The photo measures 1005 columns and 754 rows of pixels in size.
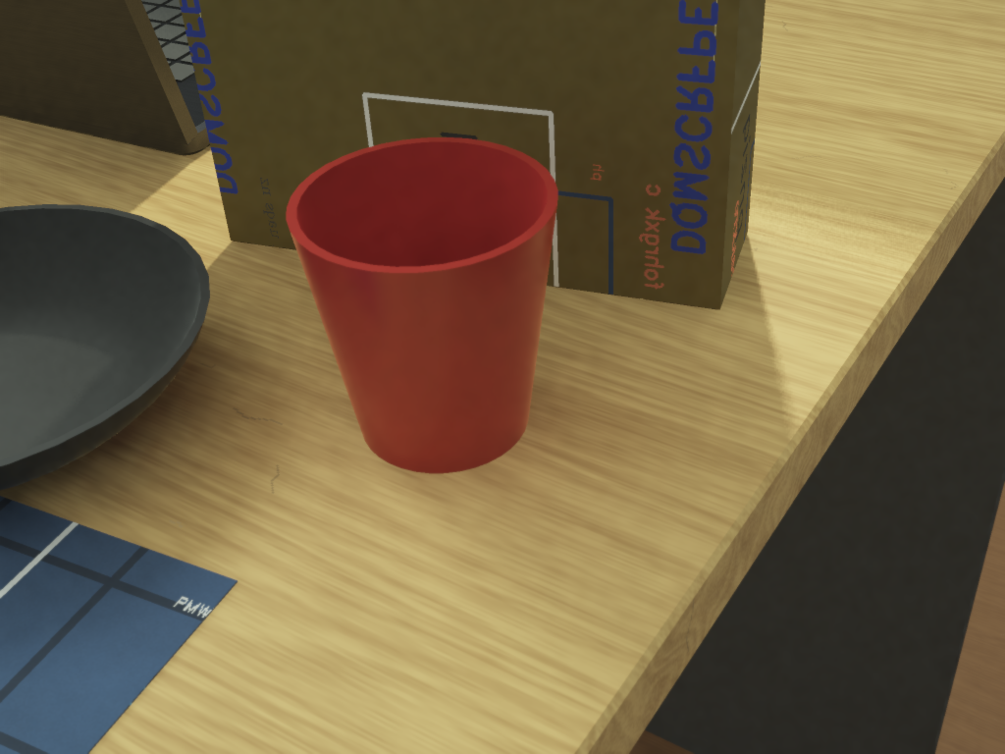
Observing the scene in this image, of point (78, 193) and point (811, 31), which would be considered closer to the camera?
point (78, 193)

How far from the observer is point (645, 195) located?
422 mm

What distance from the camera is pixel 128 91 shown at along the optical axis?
53.9 centimetres

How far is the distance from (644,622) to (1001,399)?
567 millimetres

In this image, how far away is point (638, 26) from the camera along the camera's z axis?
1.270 ft

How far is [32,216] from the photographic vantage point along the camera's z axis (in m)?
0.46

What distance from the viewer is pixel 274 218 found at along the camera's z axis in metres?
0.48

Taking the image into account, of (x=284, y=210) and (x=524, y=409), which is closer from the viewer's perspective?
(x=524, y=409)

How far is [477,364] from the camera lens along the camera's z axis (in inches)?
13.80

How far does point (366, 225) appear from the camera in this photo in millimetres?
386

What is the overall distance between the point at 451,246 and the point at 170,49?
0.30 m

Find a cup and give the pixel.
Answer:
(438, 324)

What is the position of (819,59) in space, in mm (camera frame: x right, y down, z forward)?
(153, -154, 604)

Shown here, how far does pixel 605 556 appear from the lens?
0.35 m

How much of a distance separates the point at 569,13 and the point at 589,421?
12.8 centimetres

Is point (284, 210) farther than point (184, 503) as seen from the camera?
Yes

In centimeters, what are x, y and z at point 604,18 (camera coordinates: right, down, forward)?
(3.2, -11.2, 38.9)

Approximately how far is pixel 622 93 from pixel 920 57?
0.862 ft
